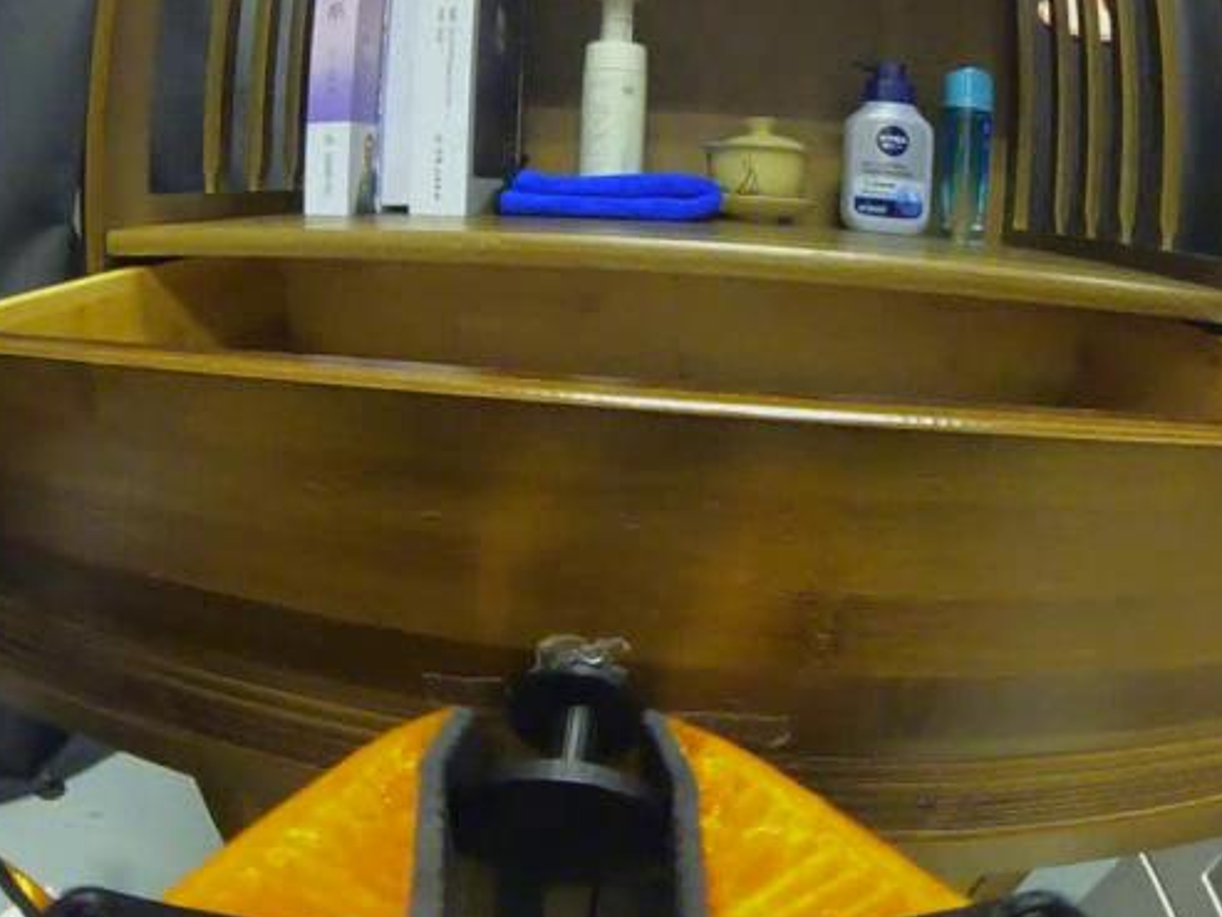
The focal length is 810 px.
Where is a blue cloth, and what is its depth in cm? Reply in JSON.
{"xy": [598, 194], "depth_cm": 46.5}
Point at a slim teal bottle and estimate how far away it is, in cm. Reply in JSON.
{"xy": [962, 140], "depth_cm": 48.6}
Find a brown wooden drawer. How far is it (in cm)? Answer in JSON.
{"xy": [1027, 553], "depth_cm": 13.4}
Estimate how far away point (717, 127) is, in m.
0.588
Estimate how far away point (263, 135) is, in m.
0.452
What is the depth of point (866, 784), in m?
0.153
